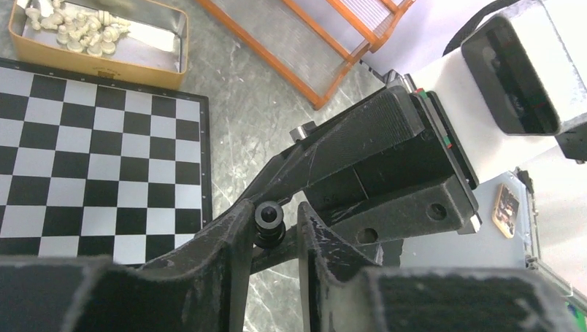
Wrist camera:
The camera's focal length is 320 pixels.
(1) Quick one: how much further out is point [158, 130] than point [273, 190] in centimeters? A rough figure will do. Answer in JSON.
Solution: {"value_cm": 26}
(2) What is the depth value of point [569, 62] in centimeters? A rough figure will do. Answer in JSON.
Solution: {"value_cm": 9}
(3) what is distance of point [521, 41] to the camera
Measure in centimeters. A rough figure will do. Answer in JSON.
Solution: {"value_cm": 10}
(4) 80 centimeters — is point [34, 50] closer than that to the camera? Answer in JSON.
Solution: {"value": true}
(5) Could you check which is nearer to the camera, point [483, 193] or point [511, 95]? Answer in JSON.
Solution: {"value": "point [511, 95]"}
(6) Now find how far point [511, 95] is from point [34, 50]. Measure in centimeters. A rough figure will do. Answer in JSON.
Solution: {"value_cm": 45}
